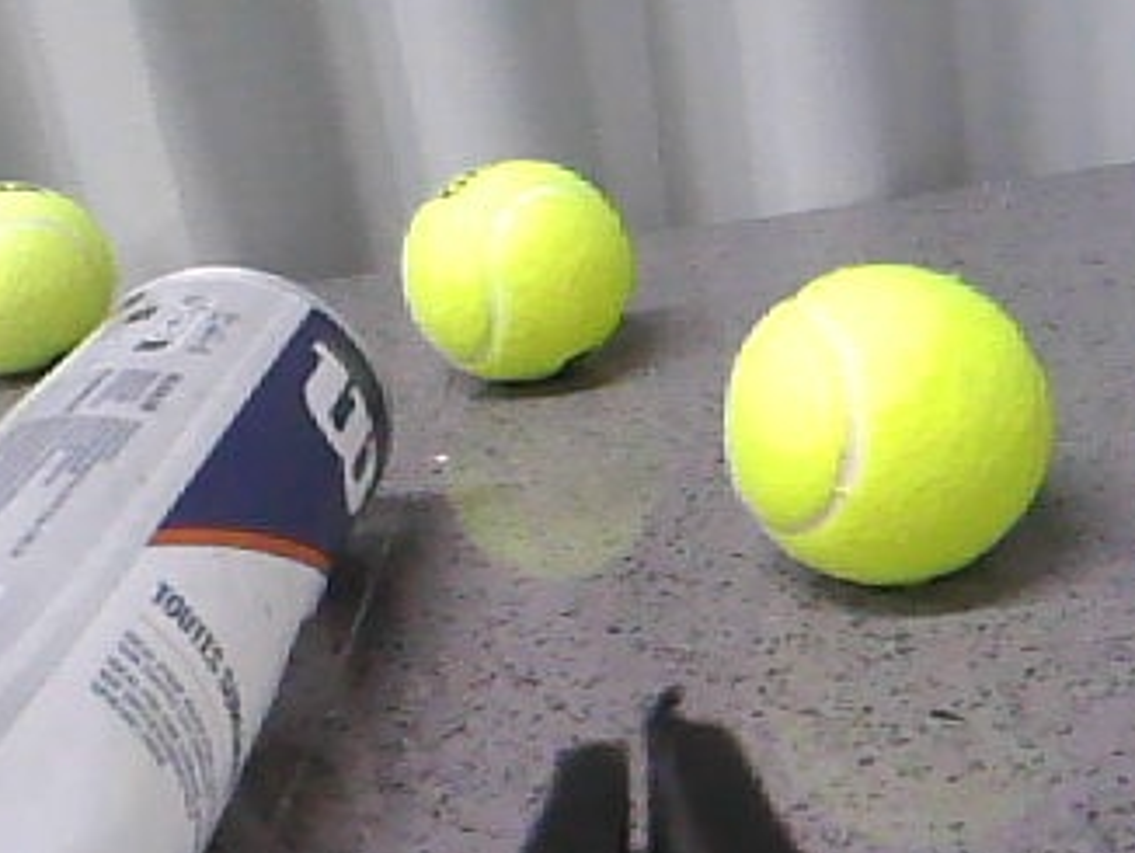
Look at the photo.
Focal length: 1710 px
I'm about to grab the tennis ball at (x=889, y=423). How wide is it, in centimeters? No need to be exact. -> 7 centimeters
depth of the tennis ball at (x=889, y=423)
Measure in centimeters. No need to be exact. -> 33 centimeters
